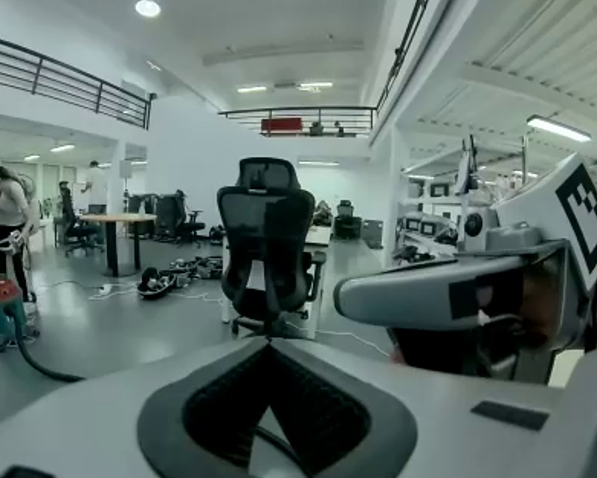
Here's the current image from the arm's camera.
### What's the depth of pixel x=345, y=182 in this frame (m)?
About 6.91m.

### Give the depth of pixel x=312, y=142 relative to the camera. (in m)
About 6.13m.

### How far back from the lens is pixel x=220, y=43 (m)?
About 5.56m.

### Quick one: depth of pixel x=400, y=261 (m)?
About 3.40m.

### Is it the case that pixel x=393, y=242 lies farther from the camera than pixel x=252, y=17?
Nope.

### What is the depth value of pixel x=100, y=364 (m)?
About 1.02m.

